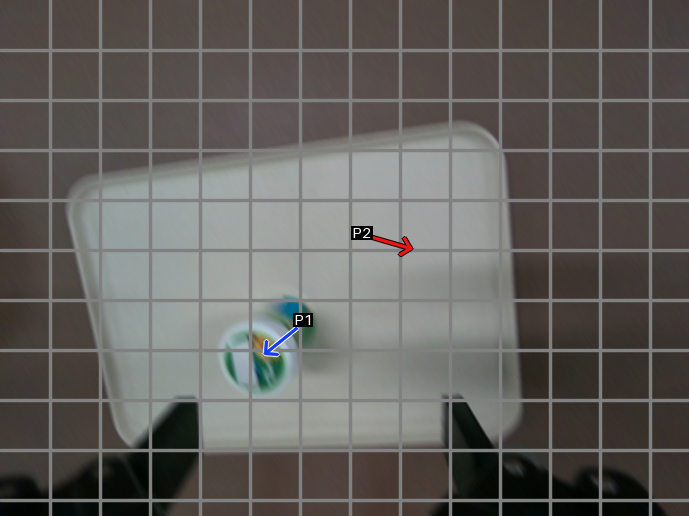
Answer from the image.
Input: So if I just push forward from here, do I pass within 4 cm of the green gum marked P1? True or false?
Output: False.
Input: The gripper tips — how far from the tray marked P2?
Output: 21.4 cm.
